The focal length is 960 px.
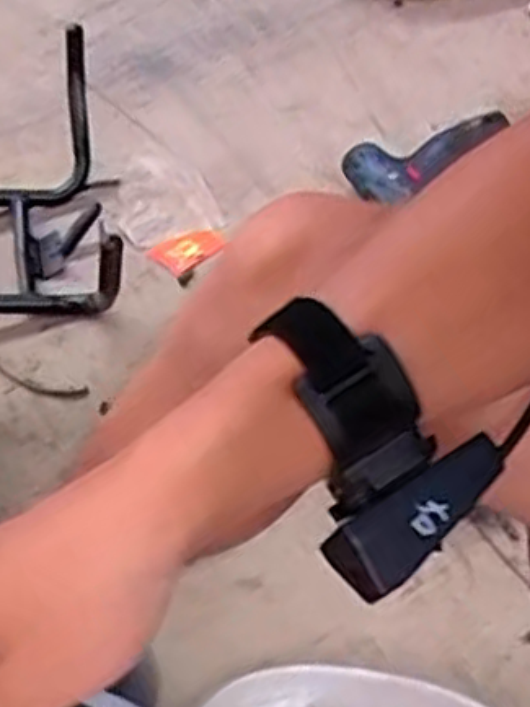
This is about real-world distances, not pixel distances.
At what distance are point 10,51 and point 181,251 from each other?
534mm

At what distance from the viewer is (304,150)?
111.6 centimetres

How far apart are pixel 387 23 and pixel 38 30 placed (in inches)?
19.03

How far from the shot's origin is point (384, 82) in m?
1.19

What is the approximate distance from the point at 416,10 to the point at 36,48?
1.711 feet

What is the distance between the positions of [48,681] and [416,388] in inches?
6.02

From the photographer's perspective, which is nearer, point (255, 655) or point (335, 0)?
point (255, 655)

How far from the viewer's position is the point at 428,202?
352 mm

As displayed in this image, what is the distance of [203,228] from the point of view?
103.6 cm

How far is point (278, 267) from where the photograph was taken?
0.40m

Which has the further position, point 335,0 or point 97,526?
point 335,0

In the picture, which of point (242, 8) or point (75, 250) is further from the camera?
point (242, 8)

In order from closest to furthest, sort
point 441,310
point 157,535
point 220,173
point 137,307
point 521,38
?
point 157,535 → point 441,310 → point 137,307 → point 220,173 → point 521,38

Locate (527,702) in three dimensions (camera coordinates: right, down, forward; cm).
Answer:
(18.6, 24.8, 67.2)

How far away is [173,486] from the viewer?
0.30 m

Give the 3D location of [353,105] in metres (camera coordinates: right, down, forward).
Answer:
(0.106, -0.300, 1.167)

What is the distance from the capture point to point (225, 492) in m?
0.30

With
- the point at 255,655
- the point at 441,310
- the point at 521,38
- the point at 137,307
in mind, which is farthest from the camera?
the point at 521,38

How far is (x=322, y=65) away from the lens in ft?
4.08

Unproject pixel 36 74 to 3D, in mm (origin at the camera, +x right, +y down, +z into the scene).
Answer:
(-299, -366, 1278)

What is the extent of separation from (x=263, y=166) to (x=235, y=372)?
2.669 feet

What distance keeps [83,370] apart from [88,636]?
24.78 inches

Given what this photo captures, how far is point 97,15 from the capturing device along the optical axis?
1383 mm
